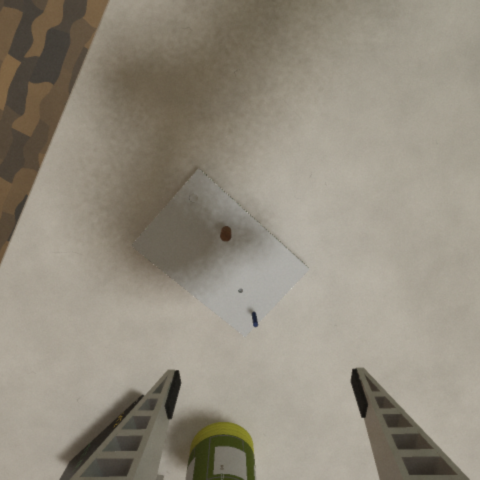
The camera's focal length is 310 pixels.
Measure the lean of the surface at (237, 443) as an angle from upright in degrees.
0

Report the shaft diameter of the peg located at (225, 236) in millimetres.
9

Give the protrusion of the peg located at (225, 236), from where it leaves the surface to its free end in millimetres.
21

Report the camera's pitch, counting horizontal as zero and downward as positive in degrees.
79

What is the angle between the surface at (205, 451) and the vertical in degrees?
0

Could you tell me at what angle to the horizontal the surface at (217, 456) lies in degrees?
90

